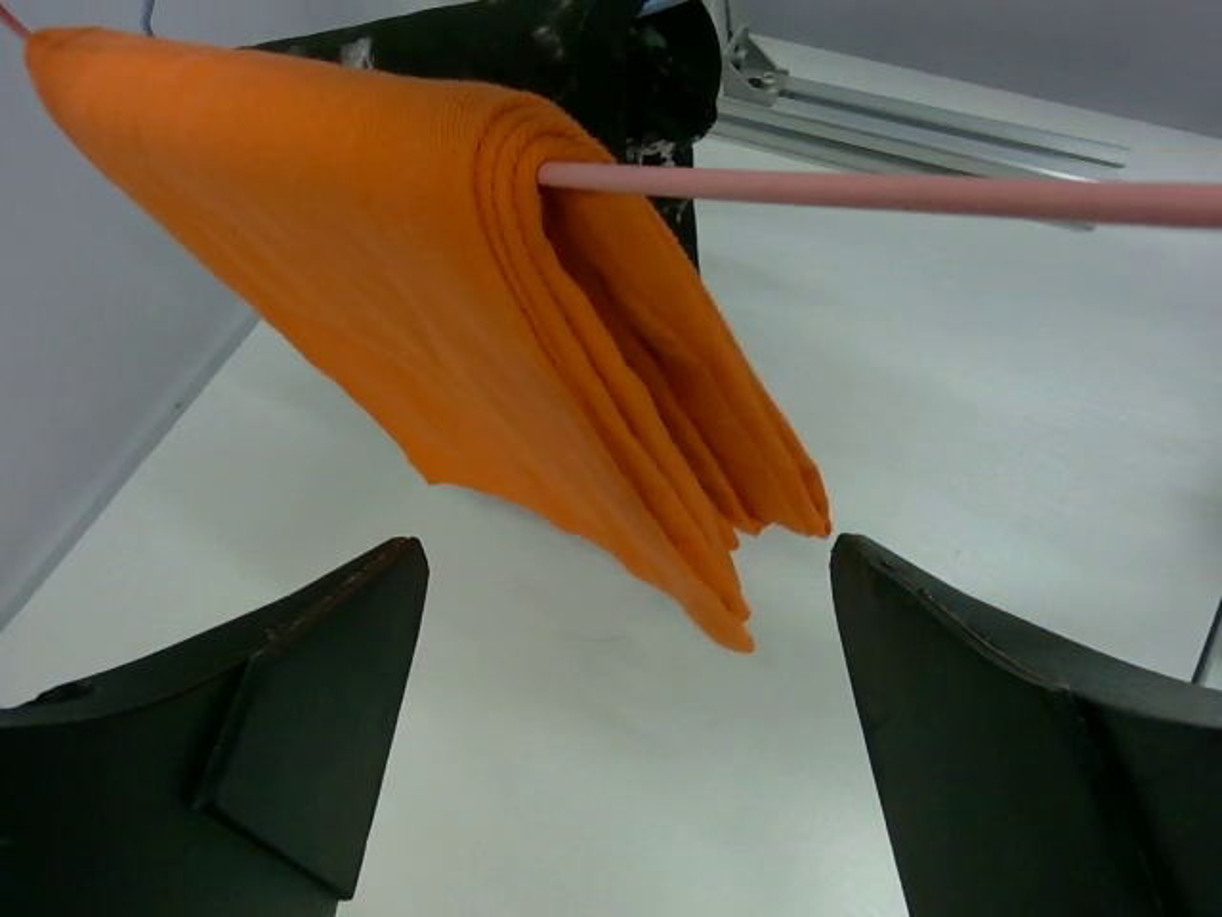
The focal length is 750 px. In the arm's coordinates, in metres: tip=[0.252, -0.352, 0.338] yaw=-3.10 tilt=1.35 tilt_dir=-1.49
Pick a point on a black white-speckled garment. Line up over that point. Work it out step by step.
Black white-speckled garment: pixel (634, 77)
Going straight down, the gripper lands at: (742, 744)
Offset right in the picture: about -0.002 m
Offset up in the picture: about 0.185 m
Picture right, in the arm's axes = (cos(yaw), sin(yaw)) = (cos(-3.10), sin(-3.10)) = (-0.999, -0.042)
Picture up, in the arm's axes = (-sin(yaw), cos(yaw)) = (0.042, -0.999)
Move = offset right * picture right + offset up * picture up = -0.002 * (-0.999, -0.042) + 0.185 * (0.042, -0.999) = (0.010, -0.185) m
New position = tip + move = (0.252, -0.352) + (0.010, -0.185) = (0.262, -0.537) m
Length of the move = sqrt(0.010^2 + (-0.185)^2) = 0.185 m
Lined up already (within 0.02 m)? 0.185 >= 0.02, so no
